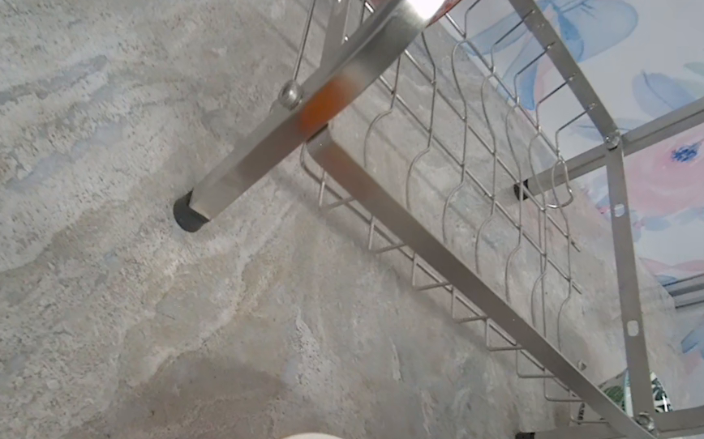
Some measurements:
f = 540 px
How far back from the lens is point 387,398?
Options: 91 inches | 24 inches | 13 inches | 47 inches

13 inches

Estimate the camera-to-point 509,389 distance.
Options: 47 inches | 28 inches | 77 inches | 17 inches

17 inches

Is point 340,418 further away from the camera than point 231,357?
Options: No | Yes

Yes

